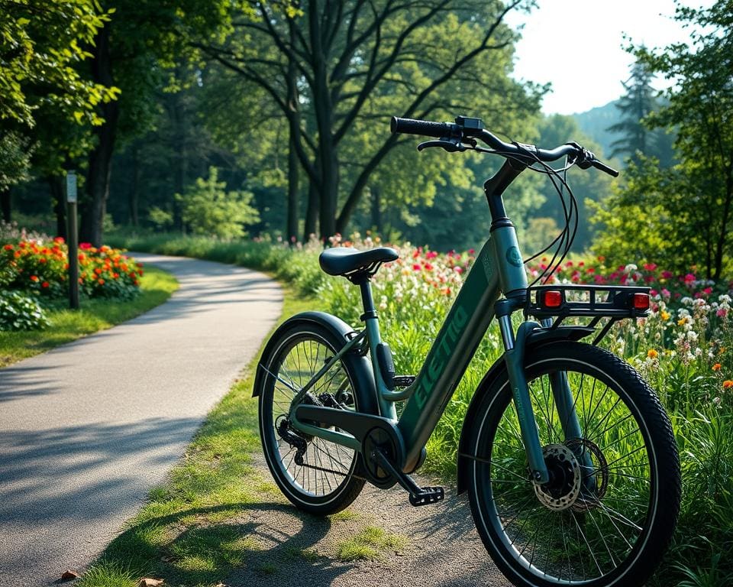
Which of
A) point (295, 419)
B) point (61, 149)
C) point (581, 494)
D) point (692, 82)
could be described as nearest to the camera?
point (581, 494)

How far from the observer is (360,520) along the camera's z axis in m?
3.64

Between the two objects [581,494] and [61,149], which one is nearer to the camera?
[581,494]

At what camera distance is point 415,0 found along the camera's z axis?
22234mm

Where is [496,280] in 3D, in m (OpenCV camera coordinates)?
(0.49, -0.05, 2.74)

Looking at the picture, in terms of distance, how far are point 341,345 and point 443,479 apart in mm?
1141

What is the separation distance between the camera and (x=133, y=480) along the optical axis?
4.12m

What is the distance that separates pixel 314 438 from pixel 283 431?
28 cm

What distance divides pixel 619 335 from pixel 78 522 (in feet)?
12.9

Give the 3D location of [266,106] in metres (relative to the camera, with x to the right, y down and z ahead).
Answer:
(-3.89, -7.24, 28.42)

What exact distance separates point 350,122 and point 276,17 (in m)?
11.6

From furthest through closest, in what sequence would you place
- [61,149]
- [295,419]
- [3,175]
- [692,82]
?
[61,149] > [3,175] > [692,82] > [295,419]

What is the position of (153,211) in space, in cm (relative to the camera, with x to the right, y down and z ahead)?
(-1316, -508, 4538)

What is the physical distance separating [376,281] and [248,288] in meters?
7.30

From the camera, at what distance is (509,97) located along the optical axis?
76.8ft

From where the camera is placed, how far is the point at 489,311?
9.17 feet

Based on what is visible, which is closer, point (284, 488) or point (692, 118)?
point (284, 488)

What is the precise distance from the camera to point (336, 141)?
23109 millimetres

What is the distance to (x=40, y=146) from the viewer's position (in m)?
16.1

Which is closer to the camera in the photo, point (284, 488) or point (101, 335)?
point (284, 488)

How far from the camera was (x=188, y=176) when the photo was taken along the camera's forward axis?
53.9 metres

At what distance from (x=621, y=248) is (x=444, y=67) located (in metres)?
12.9

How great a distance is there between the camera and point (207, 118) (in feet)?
87.1
